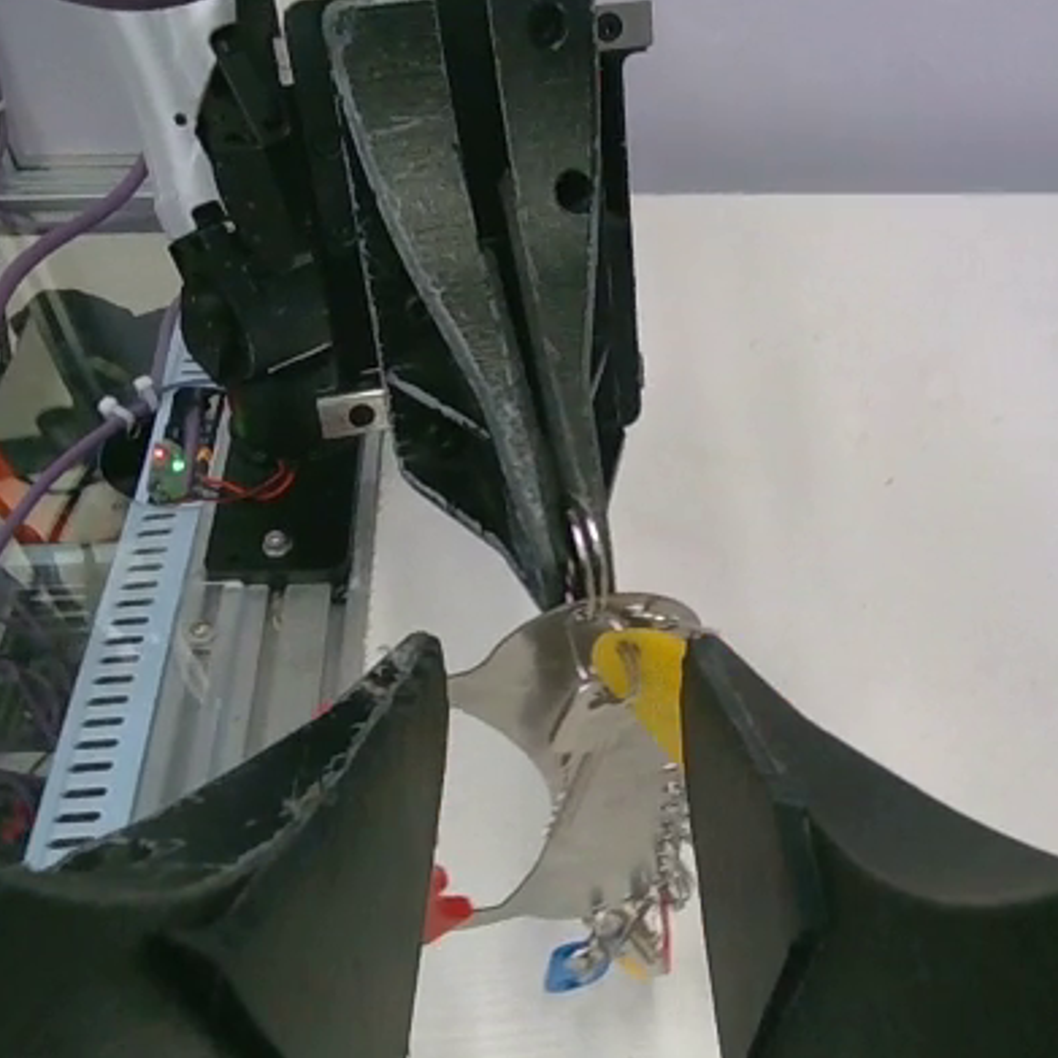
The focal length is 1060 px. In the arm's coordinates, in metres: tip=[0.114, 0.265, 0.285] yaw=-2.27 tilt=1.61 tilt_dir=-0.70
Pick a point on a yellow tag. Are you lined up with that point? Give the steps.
Yellow tag: pixel (639, 661)
Where the gripper would land if it went straight down: (563, 921)
Error right in the image ≈ 0.012 m
Error up in the image ≈ 0.013 m
Image right, in the arm's axes = (cos(yaw), sin(yaw)) = (cos(-2.27), sin(-2.27)) = (-0.644, -0.765)
Image up, in the arm's axes = (-sin(yaw), cos(yaw)) = (0.765, -0.644)
Move = error right × image right + error up × image up = 0.012 × (-0.644, -0.765) + 0.013 × (0.765, -0.644) = (0.002, -0.018) m
Goal = tip + move = (0.114, 0.265) + (0.002, -0.018) = (0.116, 0.247) m
Distance to move = √(0.002² + (-0.018)²) = 0.018 m
Lined up (within 0.02 m)? 0.018 < 0.02, so yes
